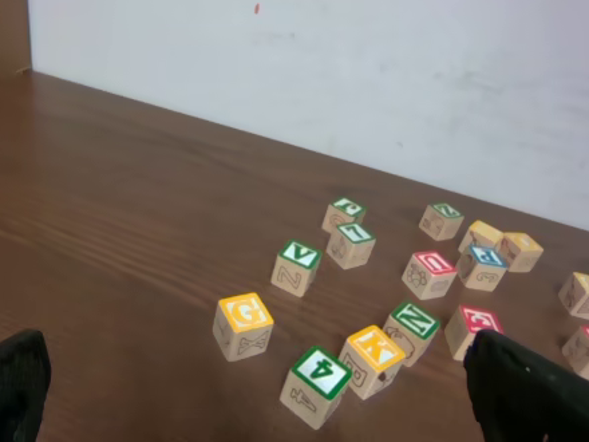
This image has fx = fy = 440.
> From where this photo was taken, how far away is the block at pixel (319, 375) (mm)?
Roughly 261 mm from the viewpoint.
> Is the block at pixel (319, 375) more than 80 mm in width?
no
